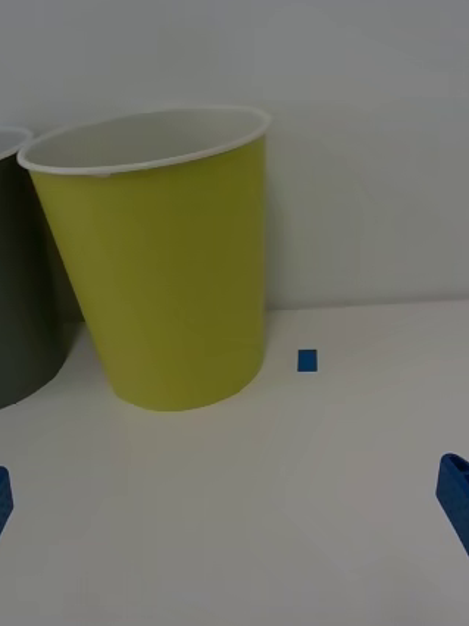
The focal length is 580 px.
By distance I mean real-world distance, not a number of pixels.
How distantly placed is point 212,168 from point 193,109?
6.71 inches

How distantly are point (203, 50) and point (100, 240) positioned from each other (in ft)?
0.754

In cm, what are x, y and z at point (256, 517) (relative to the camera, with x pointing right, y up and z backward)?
(1.5, -14.5, -40.9)

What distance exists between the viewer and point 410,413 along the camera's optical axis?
0.491 m

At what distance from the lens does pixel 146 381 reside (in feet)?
1.655

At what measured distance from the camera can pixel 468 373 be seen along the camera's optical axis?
1.745 feet

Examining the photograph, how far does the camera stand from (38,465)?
1.551 ft

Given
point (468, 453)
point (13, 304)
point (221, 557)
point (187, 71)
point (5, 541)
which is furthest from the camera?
point (187, 71)

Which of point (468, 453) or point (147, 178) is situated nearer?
point (147, 178)

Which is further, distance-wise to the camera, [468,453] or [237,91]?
[237,91]

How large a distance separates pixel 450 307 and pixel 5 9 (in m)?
0.535

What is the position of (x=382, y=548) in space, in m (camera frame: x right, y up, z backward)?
(0.097, -0.154, -0.377)

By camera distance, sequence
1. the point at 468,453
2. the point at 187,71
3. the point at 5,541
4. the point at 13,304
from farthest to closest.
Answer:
the point at 187,71
the point at 13,304
the point at 468,453
the point at 5,541

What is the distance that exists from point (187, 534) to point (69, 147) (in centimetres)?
35.0

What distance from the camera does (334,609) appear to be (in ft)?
1.126

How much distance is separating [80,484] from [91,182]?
232 mm

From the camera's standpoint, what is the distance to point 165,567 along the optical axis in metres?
0.378

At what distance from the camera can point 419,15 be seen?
1.676 ft

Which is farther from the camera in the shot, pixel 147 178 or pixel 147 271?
pixel 147 271

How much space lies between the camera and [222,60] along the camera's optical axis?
53.6cm

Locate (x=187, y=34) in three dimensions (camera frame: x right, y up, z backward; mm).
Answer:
(-43, 255, -525)

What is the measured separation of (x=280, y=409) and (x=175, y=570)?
0.177 meters

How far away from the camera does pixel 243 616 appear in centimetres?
34.4
